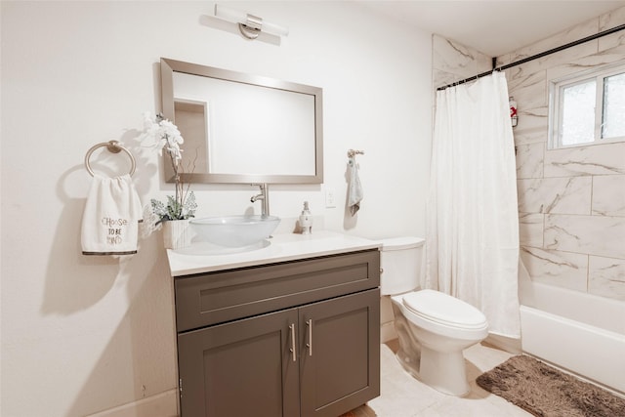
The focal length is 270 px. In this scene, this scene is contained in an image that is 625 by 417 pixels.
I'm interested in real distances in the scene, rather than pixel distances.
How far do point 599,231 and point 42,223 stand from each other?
11.1ft

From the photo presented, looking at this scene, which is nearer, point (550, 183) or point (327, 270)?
point (327, 270)

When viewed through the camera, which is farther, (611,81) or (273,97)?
(611,81)

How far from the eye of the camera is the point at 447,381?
1.58m

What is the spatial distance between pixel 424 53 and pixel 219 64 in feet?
5.45

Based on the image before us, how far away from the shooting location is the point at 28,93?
3.71 ft

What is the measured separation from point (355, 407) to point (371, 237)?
3.43ft

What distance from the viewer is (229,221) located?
144 centimetres

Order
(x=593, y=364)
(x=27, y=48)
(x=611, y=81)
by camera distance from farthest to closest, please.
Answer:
(x=611, y=81) > (x=593, y=364) > (x=27, y=48)

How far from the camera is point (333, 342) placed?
1228 mm

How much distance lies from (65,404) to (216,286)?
996mm

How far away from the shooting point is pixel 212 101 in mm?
1460

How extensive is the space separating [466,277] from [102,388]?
230cm

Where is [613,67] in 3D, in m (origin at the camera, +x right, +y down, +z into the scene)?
(2.17, -1.01, 1.97)

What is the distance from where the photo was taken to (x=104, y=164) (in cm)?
127

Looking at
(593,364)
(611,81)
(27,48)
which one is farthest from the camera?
(611,81)

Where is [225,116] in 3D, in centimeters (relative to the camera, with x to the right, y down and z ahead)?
(-48, -50, 150)

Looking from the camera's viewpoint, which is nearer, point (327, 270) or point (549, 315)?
point (327, 270)

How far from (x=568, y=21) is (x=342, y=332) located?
111 inches

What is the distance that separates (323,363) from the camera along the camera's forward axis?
121 centimetres

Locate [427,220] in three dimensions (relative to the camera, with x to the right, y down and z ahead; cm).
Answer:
(97, 10, 231)

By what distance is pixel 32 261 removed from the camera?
1.17 metres

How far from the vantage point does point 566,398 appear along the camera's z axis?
4.89ft
